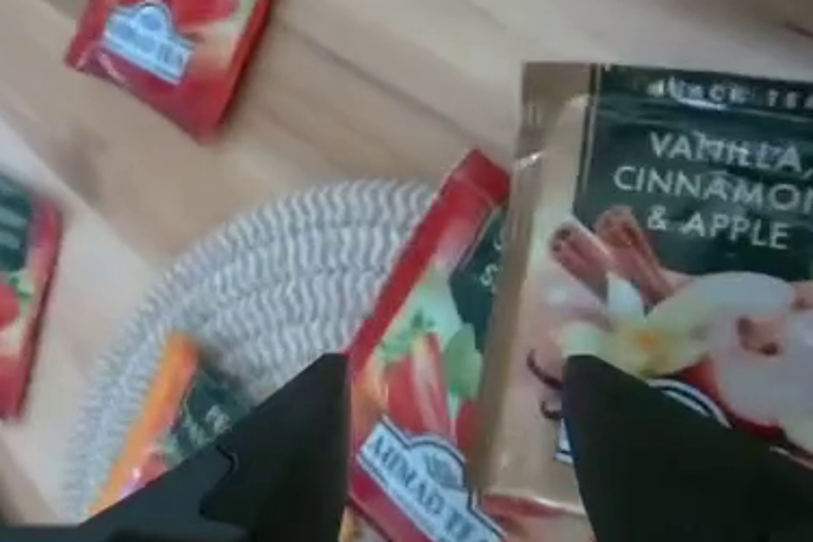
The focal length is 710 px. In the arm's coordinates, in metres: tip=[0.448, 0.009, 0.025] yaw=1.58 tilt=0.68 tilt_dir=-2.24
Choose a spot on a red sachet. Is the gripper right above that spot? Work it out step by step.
Red sachet: pixel (441, 404)
Where the gripper would land: (513, 363)
Error right in the image: about -0.015 m
Error up in the image: about -0.009 m
Image right, in the arm's axes = (cos(yaw), sin(yaw)) = (cos(1.58), sin(1.58)) = (-0.009, 1.000)
Image up, in the arm's axes = (-sin(yaw), cos(yaw)) = (-1.000, -0.009)
Move = error right * image right + error up * image up = -0.015 * (-0.009, 1.000) + (-0.009) * (-1.000, -0.009) = (0.009, -0.015) m
Target = tip + move = (0.448, 0.009) + (0.009, -0.015) = (0.457, -0.006) m
Distance to move = sqrt(0.009^2 + (-0.015)^2) = 0.017 m
Lined up (within 0.02 m)? 0.017 < 0.02, so yes
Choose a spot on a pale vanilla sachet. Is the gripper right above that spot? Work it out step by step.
Pale vanilla sachet: pixel (736, 276)
Where the gripper would land: (513, 363)
Error right in the image: about 0.037 m
Error up in the image: about 0.016 m
Image right, in the arm's axes = (cos(yaw), sin(yaw)) = (cos(1.58), sin(1.58)) = (-0.009, 1.000)
Image up, in the arm's axes = (-sin(yaw), cos(yaw)) = (-1.000, -0.009)
Move = error right * image right + error up * image up = 0.037 * (-0.009, 1.000) + 0.016 * (-1.000, -0.009) = (-0.016, 0.037) m
Target = tip + move = (0.448, 0.009) + (-0.016, 0.037) = (0.432, 0.046) m
Distance to move = sqrt((-0.016)^2 + 0.037^2) = 0.040 m
Lined up (within 0.02 m)? 0.040 >= 0.02, so no
